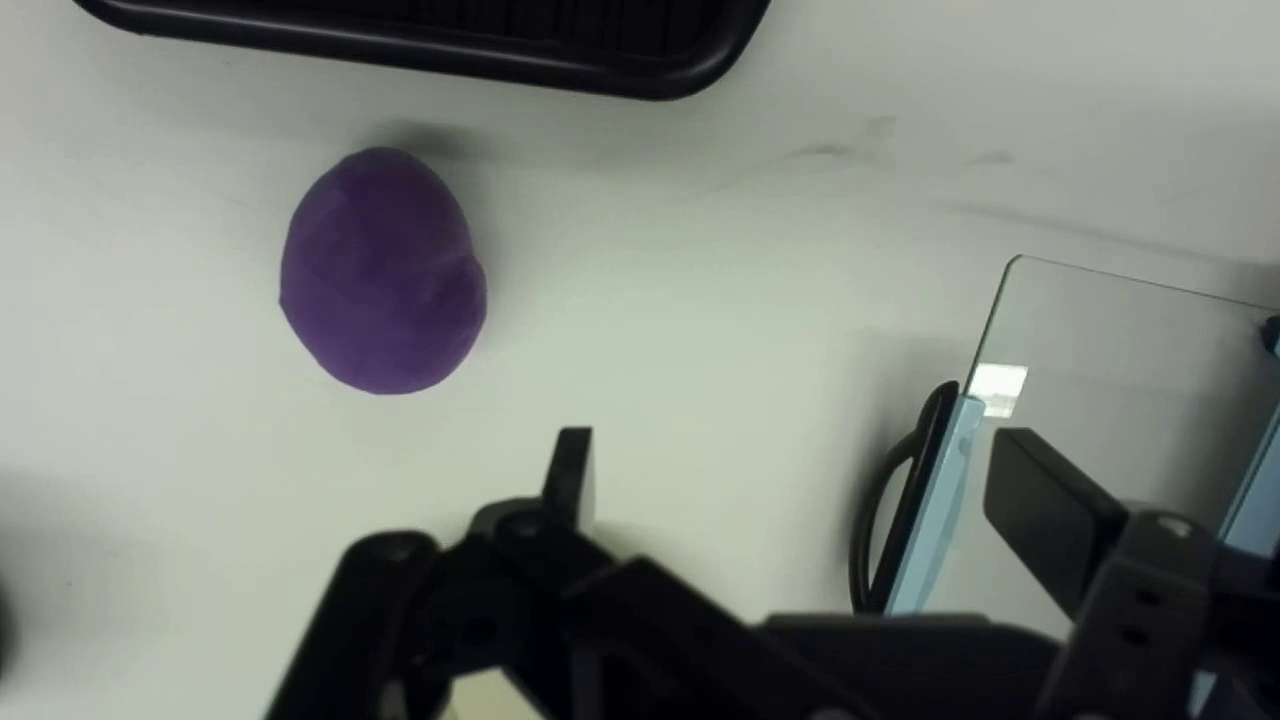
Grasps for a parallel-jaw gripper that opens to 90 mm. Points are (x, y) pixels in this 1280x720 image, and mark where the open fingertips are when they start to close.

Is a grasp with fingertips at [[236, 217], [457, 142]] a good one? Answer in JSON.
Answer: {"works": false, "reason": "slips"}

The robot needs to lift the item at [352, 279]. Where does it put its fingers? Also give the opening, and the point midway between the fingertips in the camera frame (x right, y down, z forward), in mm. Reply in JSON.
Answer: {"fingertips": [[279, 319], [498, 232]], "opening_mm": 87, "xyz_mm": [-92, -32, 266]}

